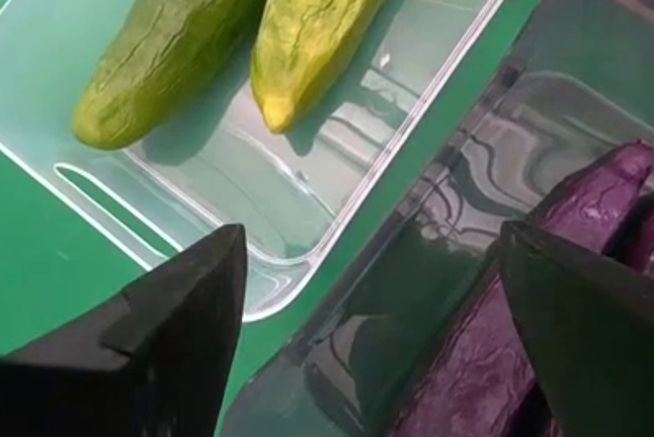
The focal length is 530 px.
Shift the hand to face the eggplant at [463, 416]: how much over and up or down (mm)?
38 mm right; 83 mm down
How far forward of the tool tip is the eggplant at [463, 416], along the tool axis (mm)?
35 mm
